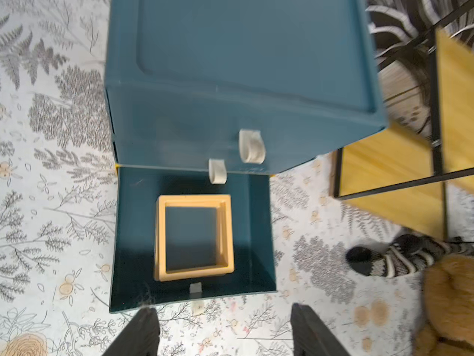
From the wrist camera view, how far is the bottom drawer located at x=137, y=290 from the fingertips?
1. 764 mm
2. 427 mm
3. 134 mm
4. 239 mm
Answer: 4. 239 mm
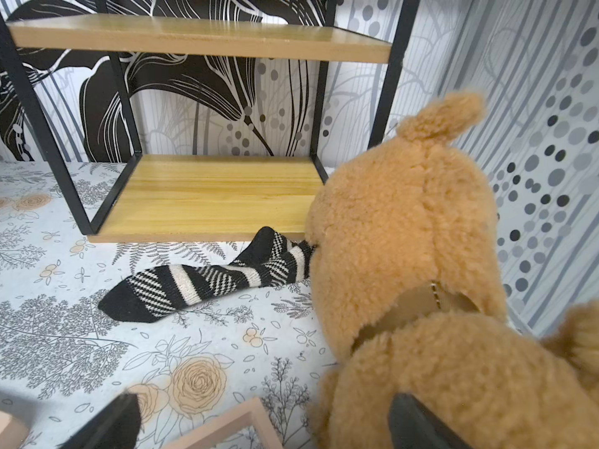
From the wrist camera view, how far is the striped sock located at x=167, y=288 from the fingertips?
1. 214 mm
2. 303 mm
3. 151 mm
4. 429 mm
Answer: 3. 151 mm
